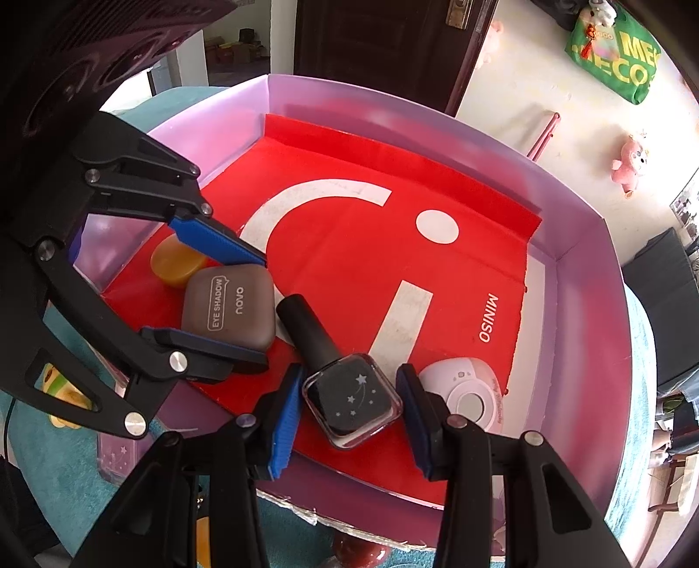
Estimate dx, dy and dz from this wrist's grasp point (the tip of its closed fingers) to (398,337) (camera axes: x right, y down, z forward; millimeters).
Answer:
(25, -18, 14)

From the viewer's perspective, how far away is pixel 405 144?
7.11 inches

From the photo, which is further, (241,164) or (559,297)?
(241,164)

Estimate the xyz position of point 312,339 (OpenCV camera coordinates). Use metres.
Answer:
(-0.017, 0.017, 0.122)

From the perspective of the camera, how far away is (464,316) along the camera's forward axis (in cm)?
15.3

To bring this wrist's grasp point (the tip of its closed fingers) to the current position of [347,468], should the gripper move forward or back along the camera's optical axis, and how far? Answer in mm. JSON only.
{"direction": "back", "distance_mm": 19}

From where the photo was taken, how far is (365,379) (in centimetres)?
10.6

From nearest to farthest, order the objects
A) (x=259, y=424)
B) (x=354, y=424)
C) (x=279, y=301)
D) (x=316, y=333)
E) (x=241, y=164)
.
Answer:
(x=259, y=424), (x=354, y=424), (x=316, y=333), (x=279, y=301), (x=241, y=164)

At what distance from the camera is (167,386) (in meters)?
0.073

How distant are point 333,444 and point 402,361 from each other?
5.9cm

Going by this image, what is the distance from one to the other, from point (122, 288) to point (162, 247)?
47 mm

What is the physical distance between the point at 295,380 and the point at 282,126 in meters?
0.215

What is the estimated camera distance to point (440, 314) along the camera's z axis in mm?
152

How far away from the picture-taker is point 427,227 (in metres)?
0.182

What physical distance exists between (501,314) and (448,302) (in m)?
0.039

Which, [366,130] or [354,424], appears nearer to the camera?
[354,424]

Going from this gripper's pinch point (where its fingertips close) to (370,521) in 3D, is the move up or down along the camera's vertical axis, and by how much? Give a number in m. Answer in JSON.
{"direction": "down", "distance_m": 0.070}

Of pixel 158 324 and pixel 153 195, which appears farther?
pixel 158 324

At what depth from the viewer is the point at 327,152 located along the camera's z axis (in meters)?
0.203

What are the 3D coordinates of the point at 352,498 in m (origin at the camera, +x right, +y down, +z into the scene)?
(0.001, 0.094, 0.104)

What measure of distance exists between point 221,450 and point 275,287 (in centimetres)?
10.2

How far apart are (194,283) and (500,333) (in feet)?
0.592

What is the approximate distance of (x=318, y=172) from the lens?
197 millimetres

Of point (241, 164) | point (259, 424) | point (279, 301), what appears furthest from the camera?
point (241, 164)

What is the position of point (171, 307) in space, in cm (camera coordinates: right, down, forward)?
(-10.6, 0.2, 13.2)

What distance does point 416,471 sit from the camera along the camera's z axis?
111 millimetres

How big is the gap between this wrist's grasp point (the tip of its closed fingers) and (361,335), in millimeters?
24
